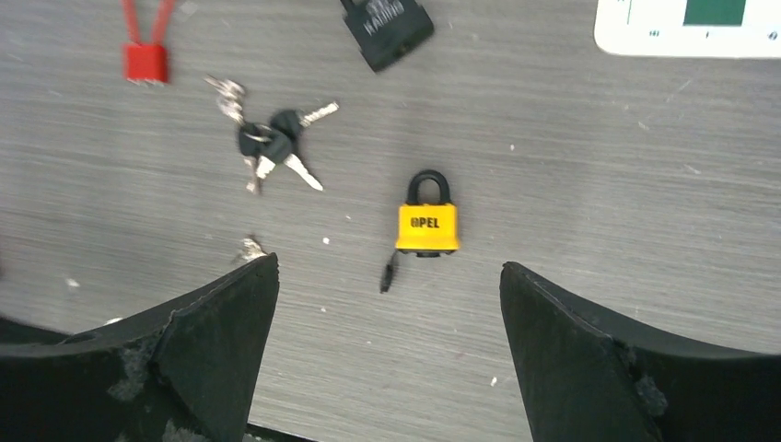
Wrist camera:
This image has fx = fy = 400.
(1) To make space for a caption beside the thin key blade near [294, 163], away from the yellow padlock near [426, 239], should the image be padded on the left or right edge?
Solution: left
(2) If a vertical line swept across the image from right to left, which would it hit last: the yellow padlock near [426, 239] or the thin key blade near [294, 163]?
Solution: the thin key blade
